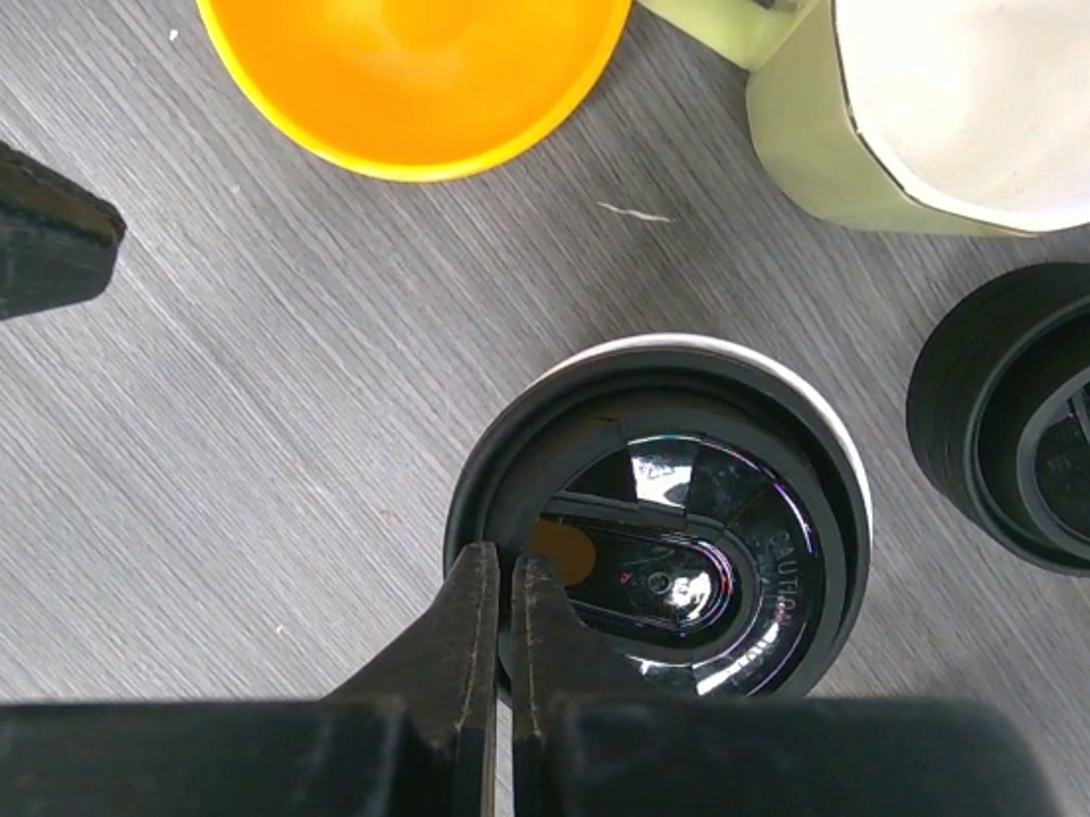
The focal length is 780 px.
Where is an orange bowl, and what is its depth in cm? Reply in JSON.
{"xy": [404, 90], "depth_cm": 22.1}
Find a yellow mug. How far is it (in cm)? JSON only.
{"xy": [940, 117], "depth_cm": 23.3}
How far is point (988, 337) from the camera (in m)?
0.229
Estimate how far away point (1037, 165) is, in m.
0.144
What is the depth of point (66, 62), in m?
0.250
